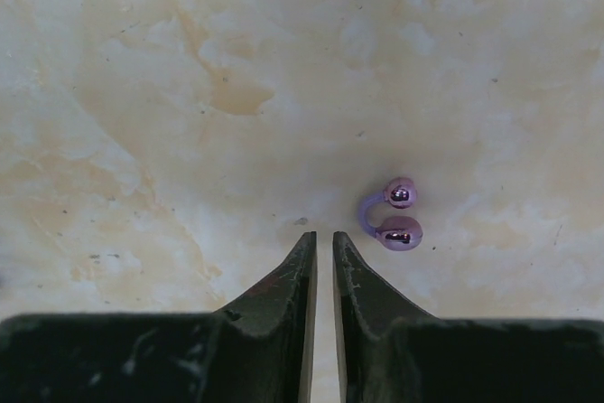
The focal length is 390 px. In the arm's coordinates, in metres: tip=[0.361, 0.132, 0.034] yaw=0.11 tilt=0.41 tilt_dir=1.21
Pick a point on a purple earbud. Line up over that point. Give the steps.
Purple earbud: at (397, 233)
Where the gripper would land: (317, 218)
Error right in the image ~ 0.033 m
Error up in the image ~ -0.005 m
Image right, in the arm's axes = (cos(yaw), sin(yaw)) = (cos(0.11), sin(0.11)) = (0.994, 0.110)
Image up, in the arm's axes = (-sin(yaw), cos(yaw)) = (-0.110, 0.994)
Move = error right * image right + error up * image up = 0.033 * (0.994, 0.110) + (-0.005) * (-0.110, 0.994) = (0.033, -0.001) m
Goal = tip + move = (0.361, 0.132) + (0.033, -0.001) = (0.394, 0.131) m
Distance to move = sqrt(0.033**2 + (-0.001)**2) = 0.033 m
Lined up before moving (within 0.02 m)? 0.033 >= 0.02, so no
